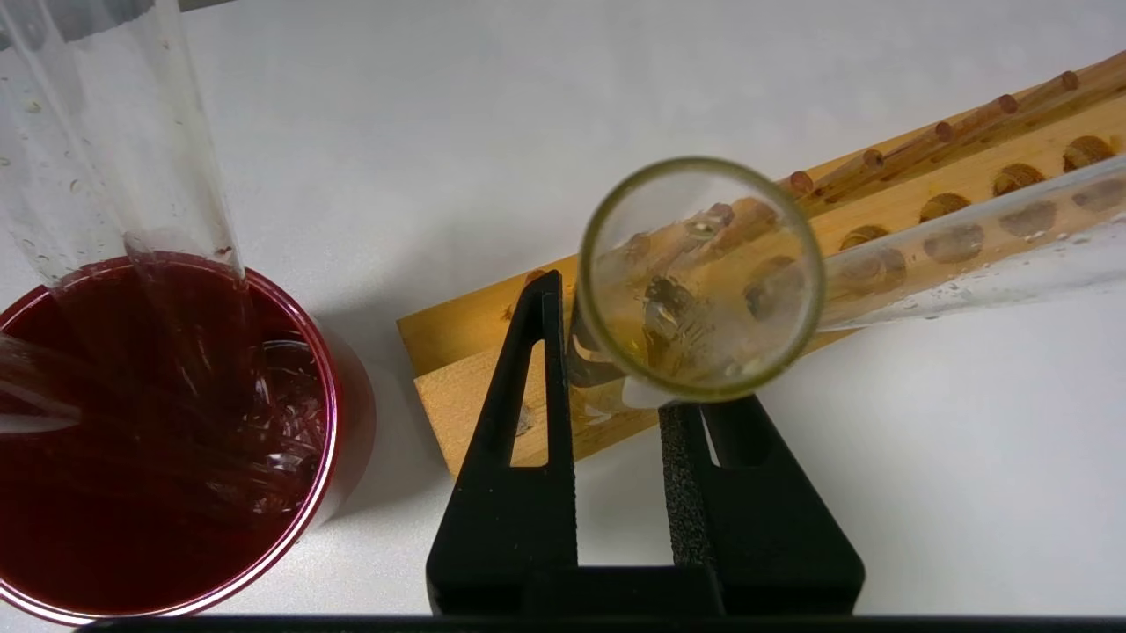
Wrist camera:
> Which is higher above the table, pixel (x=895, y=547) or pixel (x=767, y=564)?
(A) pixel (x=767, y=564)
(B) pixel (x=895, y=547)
(A)
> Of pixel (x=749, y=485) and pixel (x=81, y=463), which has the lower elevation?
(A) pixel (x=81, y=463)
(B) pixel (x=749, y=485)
(A)
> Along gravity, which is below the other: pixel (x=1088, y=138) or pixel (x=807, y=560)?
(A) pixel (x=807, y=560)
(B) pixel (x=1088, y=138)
(B)
